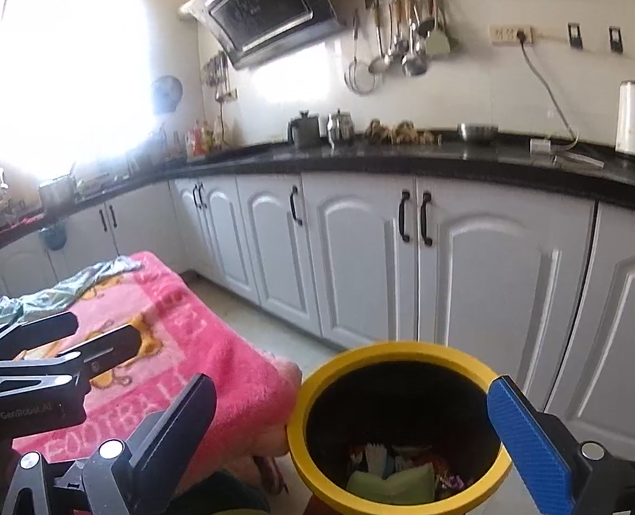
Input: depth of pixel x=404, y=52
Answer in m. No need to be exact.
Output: I'd say 1.13 meters.
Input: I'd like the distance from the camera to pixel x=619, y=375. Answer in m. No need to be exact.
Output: It's about 0.45 meters away.
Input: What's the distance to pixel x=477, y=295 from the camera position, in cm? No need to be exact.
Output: Roughly 69 centimeters from the viewpoint.
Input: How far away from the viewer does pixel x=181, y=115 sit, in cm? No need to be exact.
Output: About 226 centimeters from the camera.
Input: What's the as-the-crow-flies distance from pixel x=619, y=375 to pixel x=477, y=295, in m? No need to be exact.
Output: The distance is about 0.38 meters.
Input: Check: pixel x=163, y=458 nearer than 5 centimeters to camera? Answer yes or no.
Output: No.
